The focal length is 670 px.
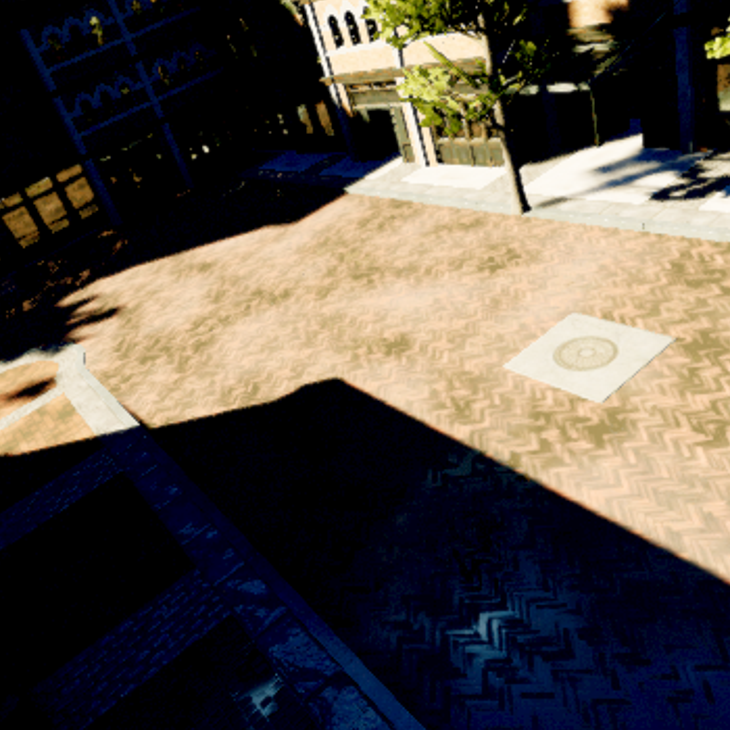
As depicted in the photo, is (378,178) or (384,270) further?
(378,178)

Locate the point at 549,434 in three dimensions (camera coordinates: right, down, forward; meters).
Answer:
(2.88, 1.11, 11.15)

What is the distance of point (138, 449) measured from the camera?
13779 mm

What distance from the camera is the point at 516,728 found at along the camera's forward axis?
24.9 feet

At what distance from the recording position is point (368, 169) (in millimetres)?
24991

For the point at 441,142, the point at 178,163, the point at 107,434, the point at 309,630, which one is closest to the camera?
the point at 309,630

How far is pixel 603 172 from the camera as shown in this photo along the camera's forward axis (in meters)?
18.6

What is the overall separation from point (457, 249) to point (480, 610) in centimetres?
1073

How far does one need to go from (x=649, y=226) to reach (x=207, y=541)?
11622 millimetres

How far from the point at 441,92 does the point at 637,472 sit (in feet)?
35.0

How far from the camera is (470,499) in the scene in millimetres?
10446

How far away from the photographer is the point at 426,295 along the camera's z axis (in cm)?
1609

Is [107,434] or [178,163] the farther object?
[178,163]

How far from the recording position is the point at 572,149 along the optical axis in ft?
67.7

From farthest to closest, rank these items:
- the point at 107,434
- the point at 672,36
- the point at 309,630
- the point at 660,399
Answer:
the point at 672,36, the point at 107,434, the point at 660,399, the point at 309,630

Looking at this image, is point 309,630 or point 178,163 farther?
point 178,163

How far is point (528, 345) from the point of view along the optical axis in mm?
13319

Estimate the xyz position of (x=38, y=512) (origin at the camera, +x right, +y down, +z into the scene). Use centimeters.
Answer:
(-664, 299, 1291)

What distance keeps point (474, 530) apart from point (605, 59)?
42.9 feet

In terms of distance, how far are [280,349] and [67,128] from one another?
18757 millimetres

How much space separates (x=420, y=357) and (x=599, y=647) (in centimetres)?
695

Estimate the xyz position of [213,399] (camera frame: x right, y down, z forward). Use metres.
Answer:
(-3.48, 0.78, 14.89)

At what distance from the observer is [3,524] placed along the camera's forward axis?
12.9 metres
